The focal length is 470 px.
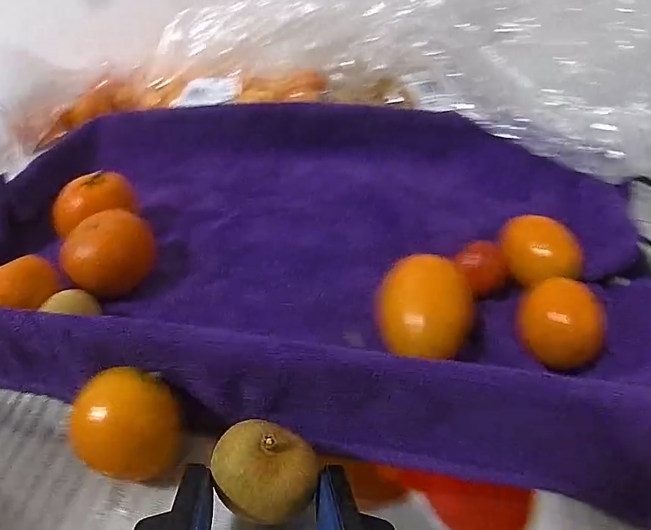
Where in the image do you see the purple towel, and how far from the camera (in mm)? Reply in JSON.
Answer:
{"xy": [294, 220], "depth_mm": 237}

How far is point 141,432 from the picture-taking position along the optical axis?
4.58 inches

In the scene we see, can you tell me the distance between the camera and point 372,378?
11.9cm

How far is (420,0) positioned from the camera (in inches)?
12.49

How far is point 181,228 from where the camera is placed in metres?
0.235

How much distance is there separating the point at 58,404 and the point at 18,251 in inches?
4.63

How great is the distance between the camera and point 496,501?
12.2cm

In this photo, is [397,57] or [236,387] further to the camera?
[397,57]

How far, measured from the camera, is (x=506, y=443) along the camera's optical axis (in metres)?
0.119

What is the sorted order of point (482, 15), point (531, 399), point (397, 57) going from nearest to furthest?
1. point (531, 399)
2. point (482, 15)
3. point (397, 57)

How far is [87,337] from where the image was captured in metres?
0.132

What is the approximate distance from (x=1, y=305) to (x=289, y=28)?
324 mm

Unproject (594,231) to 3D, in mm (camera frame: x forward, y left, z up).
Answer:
(201, -128, 21)

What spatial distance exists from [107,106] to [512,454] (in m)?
0.429

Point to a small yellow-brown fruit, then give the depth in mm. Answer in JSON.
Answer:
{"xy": [265, 470], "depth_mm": 103}

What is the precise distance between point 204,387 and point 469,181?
7.84 inches

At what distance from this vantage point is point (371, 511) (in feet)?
0.401

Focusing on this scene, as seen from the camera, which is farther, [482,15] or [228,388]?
[482,15]

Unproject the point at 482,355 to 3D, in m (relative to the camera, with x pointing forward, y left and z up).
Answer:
(0.156, -0.055, -0.029)

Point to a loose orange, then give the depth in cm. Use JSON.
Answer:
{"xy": [125, 424], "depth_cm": 11.5}
